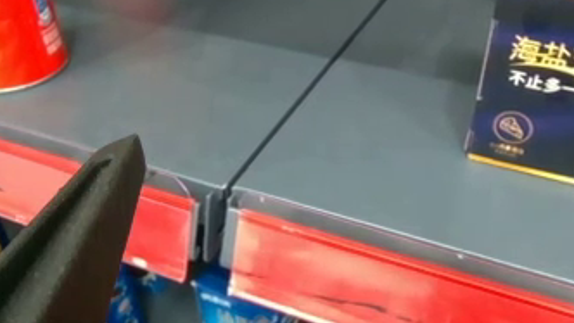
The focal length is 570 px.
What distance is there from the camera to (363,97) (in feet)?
1.062

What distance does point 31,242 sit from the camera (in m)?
0.090

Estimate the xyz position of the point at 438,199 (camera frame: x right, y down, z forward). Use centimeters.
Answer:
(6.9, 1.7, 25.0)

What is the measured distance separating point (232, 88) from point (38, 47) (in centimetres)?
11.5

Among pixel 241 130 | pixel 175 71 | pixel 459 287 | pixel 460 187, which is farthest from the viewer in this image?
pixel 175 71

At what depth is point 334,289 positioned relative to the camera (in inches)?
9.59

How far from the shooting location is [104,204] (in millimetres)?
102

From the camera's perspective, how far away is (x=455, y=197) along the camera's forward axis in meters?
0.251

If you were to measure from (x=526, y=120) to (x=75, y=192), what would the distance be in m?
0.207

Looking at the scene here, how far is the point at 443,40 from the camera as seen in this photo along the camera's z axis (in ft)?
1.257

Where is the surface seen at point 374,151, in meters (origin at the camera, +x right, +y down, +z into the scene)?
(0.044, -0.005, 0.281)

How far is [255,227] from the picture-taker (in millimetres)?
253

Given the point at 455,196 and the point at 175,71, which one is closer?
the point at 455,196

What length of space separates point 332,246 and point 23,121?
0.188 m

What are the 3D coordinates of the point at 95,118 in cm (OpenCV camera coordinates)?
(-10.3, -2.3, 31.5)

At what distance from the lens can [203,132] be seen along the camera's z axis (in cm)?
30.1

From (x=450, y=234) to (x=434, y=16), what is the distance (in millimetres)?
236

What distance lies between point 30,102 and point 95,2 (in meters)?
0.143

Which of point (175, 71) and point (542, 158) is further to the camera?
point (175, 71)

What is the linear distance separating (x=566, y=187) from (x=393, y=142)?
85 millimetres

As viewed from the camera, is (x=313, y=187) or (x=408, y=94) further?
(x=408, y=94)

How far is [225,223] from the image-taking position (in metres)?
0.262

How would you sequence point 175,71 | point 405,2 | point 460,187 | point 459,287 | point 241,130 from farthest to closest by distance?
point 405,2 > point 175,71 > point 241,130 > point 460,187 > point 459,287
